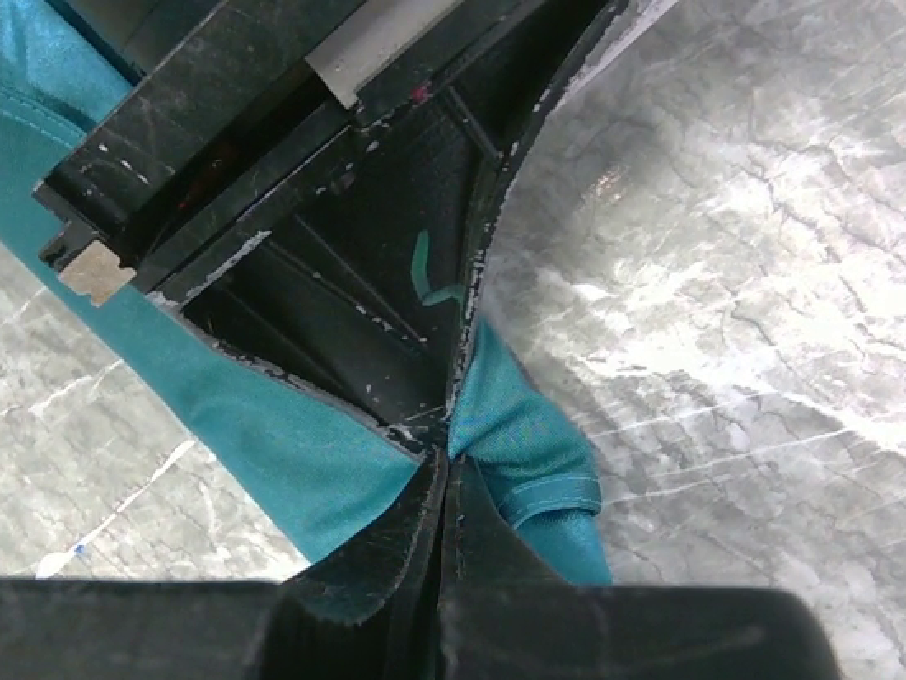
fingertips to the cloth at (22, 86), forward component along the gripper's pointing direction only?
0.095 m
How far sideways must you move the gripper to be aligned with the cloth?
0.119 m to the left
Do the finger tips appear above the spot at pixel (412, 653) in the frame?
yes
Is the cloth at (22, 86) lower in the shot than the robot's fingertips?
no
